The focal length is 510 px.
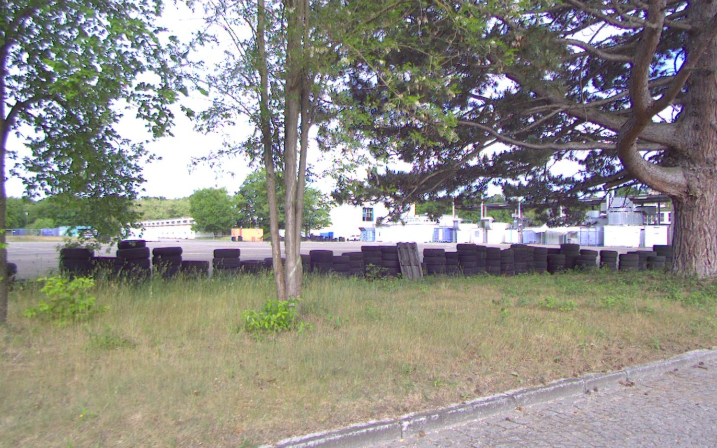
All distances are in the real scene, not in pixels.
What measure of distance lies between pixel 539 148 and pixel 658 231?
6747 centimetres

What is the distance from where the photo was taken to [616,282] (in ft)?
37.0

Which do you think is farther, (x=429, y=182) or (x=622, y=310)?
(x=429, y=182)

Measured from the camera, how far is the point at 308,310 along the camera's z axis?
7399 millimetres

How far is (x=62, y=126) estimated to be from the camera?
786 centimetres

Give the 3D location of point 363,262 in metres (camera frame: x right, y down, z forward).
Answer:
(0.12, 1.01, 14.08)

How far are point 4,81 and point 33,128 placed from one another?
4.03 ft

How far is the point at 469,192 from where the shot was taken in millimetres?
17624

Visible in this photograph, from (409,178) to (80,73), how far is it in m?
8.52

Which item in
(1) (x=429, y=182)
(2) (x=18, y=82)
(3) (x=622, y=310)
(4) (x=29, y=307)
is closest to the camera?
(2) (x=18, y=82)

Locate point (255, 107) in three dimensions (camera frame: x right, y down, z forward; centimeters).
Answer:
(-133, -143, 652)

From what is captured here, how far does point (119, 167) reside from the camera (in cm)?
928

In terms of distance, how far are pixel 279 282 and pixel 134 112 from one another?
9.85ft

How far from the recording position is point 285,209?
688 cm

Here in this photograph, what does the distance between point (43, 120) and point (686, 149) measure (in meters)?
14.2

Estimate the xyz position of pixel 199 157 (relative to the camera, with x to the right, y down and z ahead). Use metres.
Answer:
(-2.52, -1.01, 7.93)

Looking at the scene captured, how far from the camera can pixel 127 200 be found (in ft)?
29.2

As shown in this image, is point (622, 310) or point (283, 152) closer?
point (283, 152)

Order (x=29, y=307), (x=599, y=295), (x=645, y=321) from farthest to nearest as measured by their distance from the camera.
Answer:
(x=599, y=295), (x=645, y=321), (x=29, y=307)

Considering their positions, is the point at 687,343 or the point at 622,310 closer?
the point at 687,343

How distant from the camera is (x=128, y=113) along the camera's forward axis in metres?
5.10

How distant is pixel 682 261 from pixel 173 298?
12137 millimetres

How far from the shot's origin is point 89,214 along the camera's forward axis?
30.2ft
